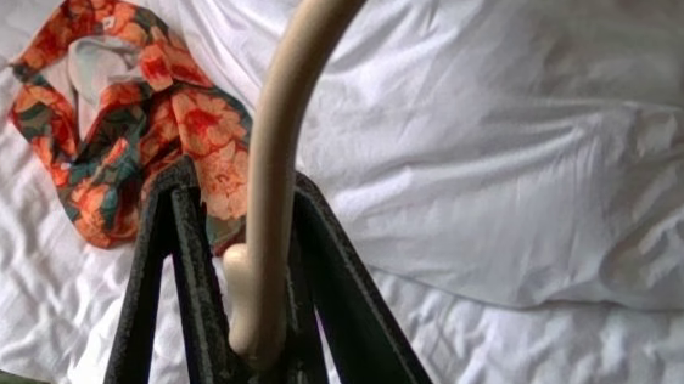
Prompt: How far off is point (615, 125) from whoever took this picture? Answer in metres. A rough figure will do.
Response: Around 0.86 metres.

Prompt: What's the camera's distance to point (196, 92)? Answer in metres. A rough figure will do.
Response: 0.91 metres, roughly.

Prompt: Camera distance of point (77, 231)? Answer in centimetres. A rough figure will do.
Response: Its depth is about 87 centimetres.

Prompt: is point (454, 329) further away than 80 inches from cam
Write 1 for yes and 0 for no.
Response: 0

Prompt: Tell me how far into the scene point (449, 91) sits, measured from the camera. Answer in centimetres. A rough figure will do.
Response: It's 83 centimetres away.

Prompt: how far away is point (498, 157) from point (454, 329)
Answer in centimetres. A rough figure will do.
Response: Just about 19 centimetres.

